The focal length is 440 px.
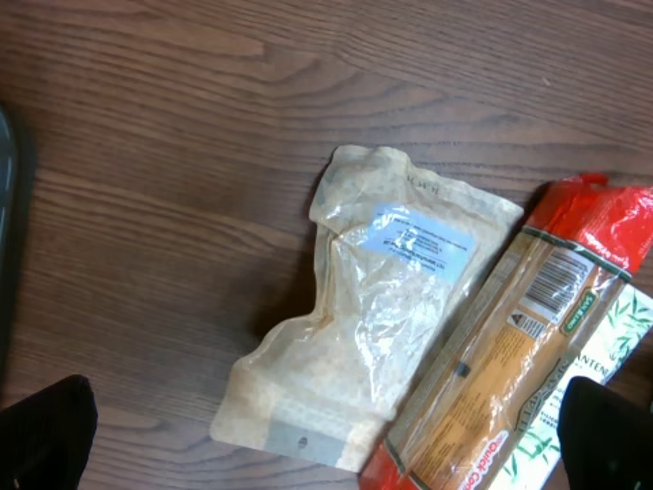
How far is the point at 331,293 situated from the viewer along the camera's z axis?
0.915 feet

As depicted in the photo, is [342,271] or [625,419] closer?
[625,419]

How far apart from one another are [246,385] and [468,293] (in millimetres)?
164

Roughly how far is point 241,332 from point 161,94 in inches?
7.01

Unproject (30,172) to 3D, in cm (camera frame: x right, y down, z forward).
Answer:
(-20.8, -5.1, 30.5)

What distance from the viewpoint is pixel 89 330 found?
12.61 inches

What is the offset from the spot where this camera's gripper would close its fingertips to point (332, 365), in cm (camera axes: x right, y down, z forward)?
(0.6, 4.4, 19.1)

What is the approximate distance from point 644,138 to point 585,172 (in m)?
0.049

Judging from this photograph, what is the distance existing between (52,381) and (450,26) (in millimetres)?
386

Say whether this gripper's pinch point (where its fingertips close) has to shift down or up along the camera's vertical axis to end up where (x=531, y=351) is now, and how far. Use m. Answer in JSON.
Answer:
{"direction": "down", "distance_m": 0.032}

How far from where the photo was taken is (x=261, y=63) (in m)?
0.305

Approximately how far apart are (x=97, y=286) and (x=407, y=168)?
9.27 inches

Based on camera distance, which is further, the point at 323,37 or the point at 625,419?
the point at 323,37

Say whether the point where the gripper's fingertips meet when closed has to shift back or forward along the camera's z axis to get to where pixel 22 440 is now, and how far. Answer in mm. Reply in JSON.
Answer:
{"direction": "back", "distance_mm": 22}

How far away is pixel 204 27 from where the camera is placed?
0.301m

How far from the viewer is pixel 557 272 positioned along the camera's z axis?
0.273 m

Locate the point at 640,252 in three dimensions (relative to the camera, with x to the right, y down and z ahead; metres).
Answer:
(0.189, 0.004, 0.266)

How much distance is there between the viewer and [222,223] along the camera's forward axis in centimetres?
31.6

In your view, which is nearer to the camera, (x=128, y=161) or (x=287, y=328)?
(x=287, y=328)

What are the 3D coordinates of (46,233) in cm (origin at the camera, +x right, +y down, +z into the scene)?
(-20.0, -0.8, 31.1)

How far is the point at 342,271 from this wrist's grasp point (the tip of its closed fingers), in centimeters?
18.9

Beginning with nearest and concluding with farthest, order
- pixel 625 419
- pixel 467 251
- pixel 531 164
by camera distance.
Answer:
1. pixel 625 419
2. pixel 467 251
3. pixel 531 164

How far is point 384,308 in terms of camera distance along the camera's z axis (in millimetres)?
293

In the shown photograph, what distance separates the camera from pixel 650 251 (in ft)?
1.087

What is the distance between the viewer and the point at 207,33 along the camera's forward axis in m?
0.301

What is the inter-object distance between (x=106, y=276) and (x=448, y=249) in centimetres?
24.1

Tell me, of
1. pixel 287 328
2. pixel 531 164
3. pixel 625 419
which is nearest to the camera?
pixel 625 419
